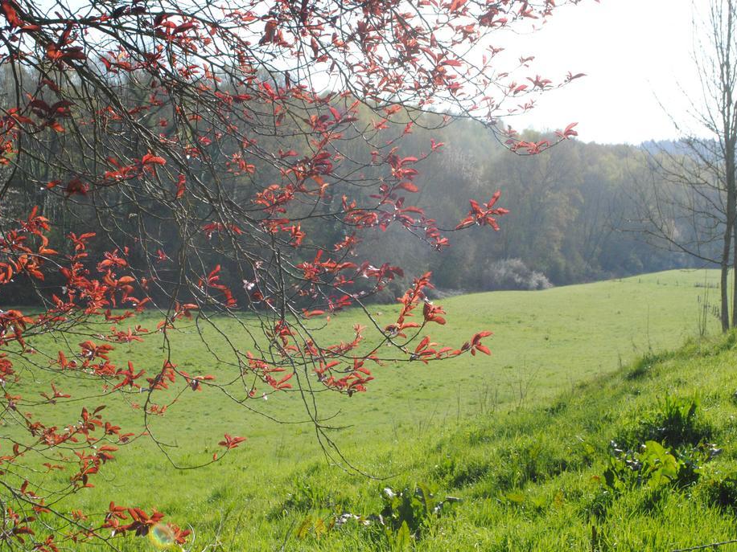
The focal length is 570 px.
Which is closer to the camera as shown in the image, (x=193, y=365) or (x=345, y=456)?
(x=345, y=456)

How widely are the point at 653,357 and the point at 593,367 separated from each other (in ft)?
28.0

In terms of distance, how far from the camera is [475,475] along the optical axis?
16.6 ft

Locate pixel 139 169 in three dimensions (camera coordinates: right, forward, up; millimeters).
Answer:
(-965, 2365, 451)

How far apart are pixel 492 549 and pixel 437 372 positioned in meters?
15.1

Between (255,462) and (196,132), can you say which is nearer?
(196,132)

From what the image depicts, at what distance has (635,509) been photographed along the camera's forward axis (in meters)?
3.35

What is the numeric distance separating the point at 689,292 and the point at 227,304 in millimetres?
33911

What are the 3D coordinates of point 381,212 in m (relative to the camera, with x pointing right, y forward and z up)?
(0.08, 3.41, 0.38)

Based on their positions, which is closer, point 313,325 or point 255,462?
point 255,462

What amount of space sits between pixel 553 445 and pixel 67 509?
5.62 m

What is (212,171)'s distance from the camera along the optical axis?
2758mm

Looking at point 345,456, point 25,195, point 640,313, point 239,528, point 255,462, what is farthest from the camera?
point 640,313

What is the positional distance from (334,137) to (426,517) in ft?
8.77

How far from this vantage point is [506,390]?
14.8 metres

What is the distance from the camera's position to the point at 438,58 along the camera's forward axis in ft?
10.9

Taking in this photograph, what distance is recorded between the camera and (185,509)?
21.1 ft

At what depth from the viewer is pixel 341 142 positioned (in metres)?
26.2

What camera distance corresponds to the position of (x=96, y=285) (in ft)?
13.3

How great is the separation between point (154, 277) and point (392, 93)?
1.86m

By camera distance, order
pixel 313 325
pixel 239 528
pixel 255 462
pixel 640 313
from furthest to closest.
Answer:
pixel 640 313 → pixel 313 325 → pixel 255 462 → pixel 239 528

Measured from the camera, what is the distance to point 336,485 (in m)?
5.39

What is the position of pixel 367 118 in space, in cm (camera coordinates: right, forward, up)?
(-7, 3021, 840)
